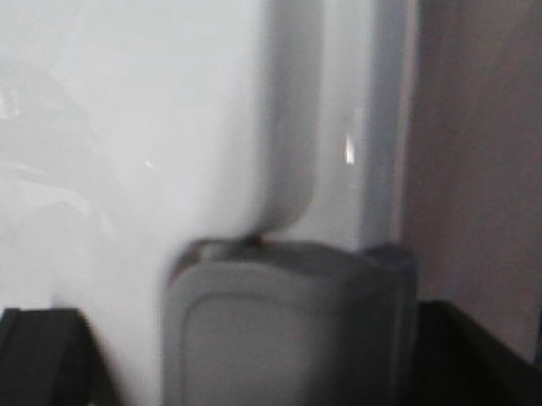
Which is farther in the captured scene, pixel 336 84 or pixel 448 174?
pixel 448 174

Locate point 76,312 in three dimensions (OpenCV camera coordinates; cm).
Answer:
(-3.0, 1.7, 10.5)

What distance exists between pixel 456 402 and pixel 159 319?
0.130 ft

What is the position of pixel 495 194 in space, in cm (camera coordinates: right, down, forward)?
(3.8, -0.2, 12.2)

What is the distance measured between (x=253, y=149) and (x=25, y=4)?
46 mm

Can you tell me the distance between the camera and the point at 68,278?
0.372ft

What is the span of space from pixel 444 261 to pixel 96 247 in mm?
55

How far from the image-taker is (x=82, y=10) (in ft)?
0.30

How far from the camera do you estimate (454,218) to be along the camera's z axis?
0.11 metres

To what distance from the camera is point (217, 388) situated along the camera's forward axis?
0.09 meters

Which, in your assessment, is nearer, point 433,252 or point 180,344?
point 180,344

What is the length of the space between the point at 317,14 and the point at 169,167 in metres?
0.03

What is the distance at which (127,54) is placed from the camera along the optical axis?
9.0cm

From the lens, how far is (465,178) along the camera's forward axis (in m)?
0.11

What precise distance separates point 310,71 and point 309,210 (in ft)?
0.06

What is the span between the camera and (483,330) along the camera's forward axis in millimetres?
100

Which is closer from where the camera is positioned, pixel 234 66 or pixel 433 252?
pixel 234 66

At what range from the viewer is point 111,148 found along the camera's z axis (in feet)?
0.32

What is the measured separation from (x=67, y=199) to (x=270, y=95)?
4.6 centimetres

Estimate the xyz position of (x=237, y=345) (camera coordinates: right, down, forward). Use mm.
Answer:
(-4, 17, 84)

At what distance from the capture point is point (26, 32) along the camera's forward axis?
10.2 centimetres
